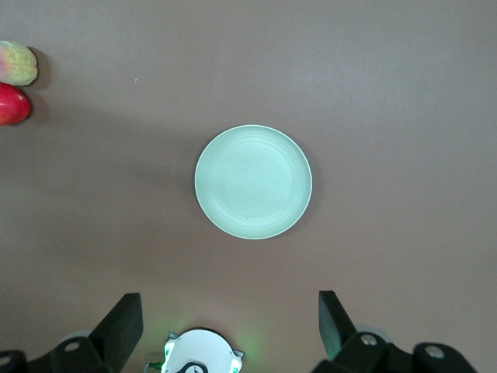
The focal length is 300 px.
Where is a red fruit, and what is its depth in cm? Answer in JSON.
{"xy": [14, 104], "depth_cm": 55.5}
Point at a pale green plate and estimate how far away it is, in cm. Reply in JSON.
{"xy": [252, 172], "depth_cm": 58.8}
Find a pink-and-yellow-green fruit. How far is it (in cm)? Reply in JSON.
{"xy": [18, 60], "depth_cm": 53.6}
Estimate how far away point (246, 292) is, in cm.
66.7
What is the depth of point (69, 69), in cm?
57.9
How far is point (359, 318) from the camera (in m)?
0.653
